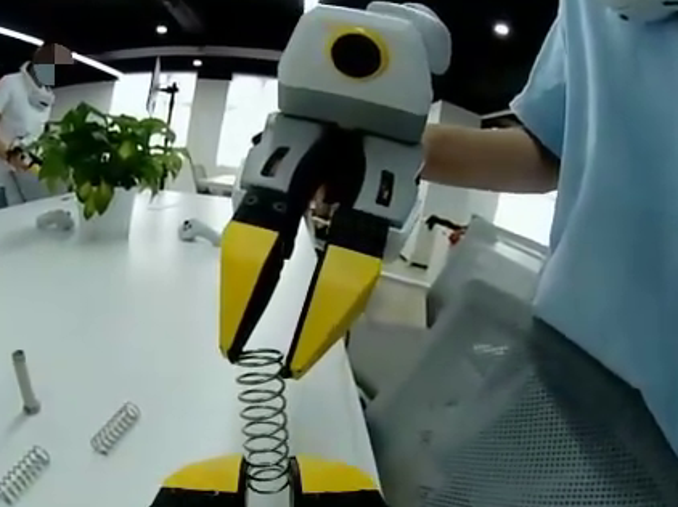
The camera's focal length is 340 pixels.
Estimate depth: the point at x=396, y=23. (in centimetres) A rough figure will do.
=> I'd estimate 13 cm.
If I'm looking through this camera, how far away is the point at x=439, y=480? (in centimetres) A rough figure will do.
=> The camera is 21 cm from the point at x=439, y=480.
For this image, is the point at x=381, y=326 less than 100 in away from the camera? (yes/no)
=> yes
